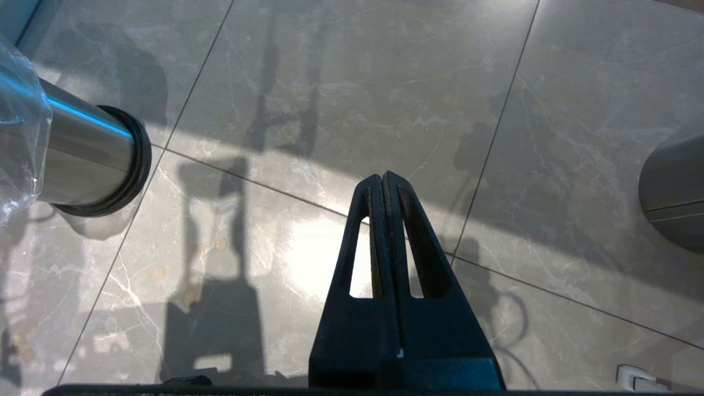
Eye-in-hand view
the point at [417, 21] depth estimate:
27.4 inches
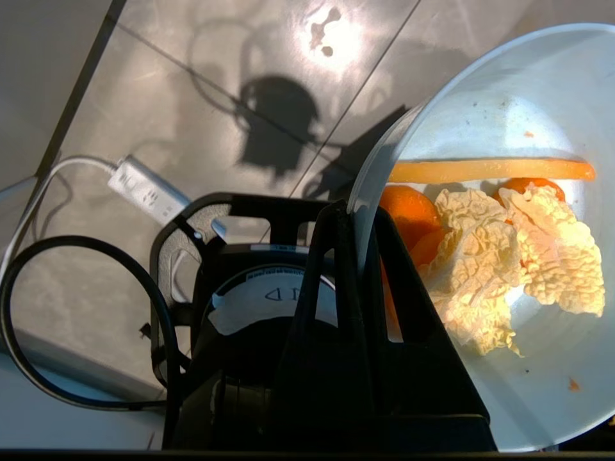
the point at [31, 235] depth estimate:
29.8 inches
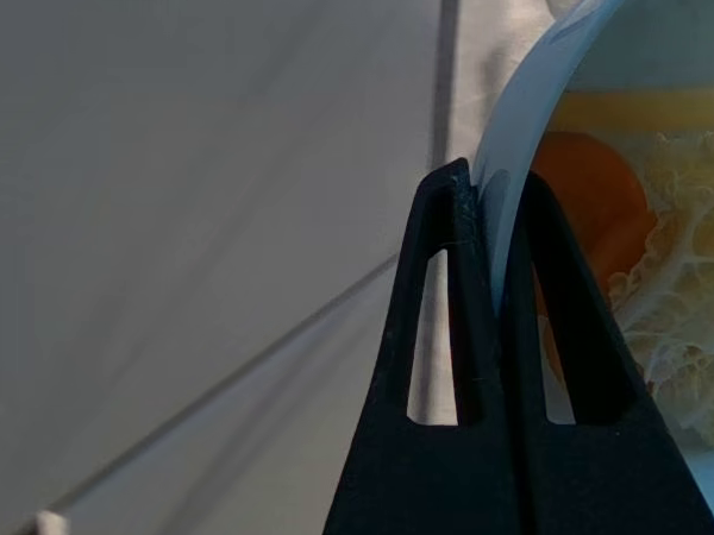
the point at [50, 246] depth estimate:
9.1 inches
